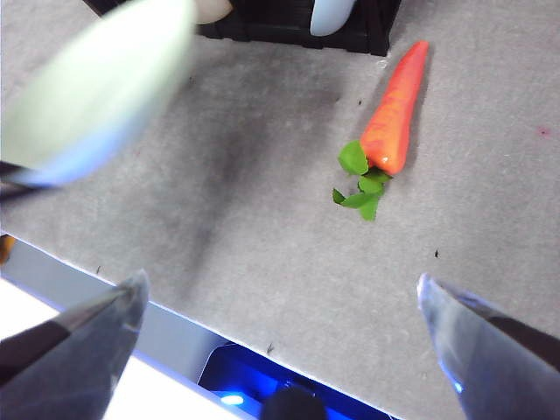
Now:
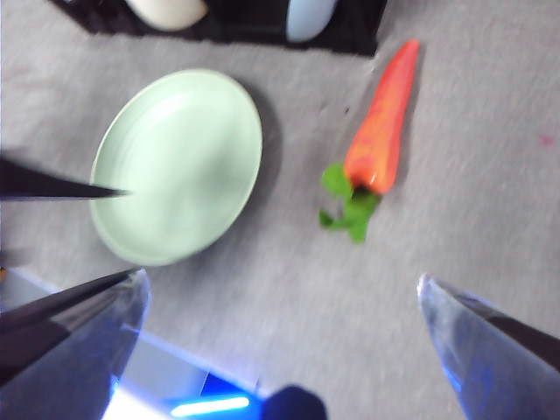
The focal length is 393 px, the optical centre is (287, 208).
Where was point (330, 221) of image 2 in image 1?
[342, 199]
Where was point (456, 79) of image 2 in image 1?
[461, 76]
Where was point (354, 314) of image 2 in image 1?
[363, 285]
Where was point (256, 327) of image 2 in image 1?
[269, 297]
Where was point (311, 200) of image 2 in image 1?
[325, 182]
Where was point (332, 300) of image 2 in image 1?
[343, 272]
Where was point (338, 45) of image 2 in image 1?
[352, 45]
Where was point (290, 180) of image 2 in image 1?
[305, 164]
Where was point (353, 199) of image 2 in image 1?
[367, 175]
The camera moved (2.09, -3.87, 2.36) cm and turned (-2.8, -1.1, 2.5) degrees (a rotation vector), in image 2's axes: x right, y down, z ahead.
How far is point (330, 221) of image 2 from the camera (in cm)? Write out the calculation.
In image 1: (342, 199)
Lens distortion: small
With the camera's turn undone = (342, 199) rotated by (2.8, 1.1, -2.5) degrees = (349, 177)
Parallax in y = 177 - 221 = -44 px
Pixels from centre = 177 - 208 = -31 px
Depth = (focal length × move down - pixels from centre × move ahead) / parallax = (393 × (-3.87) - (-31) × 2.36) / (-44) = (-1520.91 - (-73.16)) / (-44) = -1447.75 / (-44) = 32.9 cm
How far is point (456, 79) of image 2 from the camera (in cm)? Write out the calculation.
In image 1: (461, 76)
Lens distortion: small
With the camera's turn undone = (461, 76) rotated by (2.8, 1.1, -2.5) degrees = (467, 45)
Parallax in y = 45 - 79 = -34 px
Pixels from centre = 45 - 208 = -163 px
Depth = (focal length × move down - pixels from centre × move ahead) / parallax = (393 × (-3.87) - (-163) × 2.36) / (-34) = (-1520.91 - (-384.68)) / (-34) = -1136.23 / (-34) = 33.4 cm
